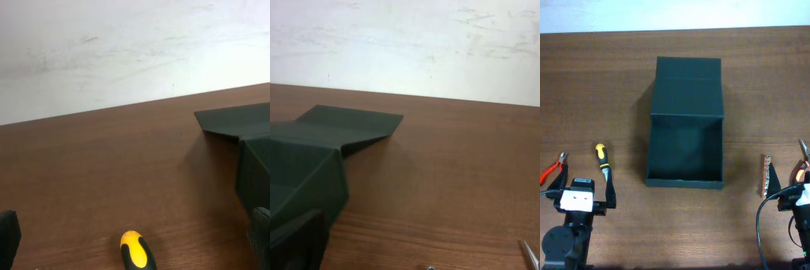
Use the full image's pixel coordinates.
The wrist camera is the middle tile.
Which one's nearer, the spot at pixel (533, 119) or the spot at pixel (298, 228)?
The spot at pixel (298, 228).
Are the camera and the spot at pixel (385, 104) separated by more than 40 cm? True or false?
True.
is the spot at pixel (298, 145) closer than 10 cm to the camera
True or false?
False.
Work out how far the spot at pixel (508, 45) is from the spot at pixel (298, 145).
About 46.4 cm.
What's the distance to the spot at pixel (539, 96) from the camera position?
About 55.7 cm.
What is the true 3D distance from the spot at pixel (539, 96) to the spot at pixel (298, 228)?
About 61.2 cm.
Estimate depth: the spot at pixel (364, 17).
About 56.8 cm.
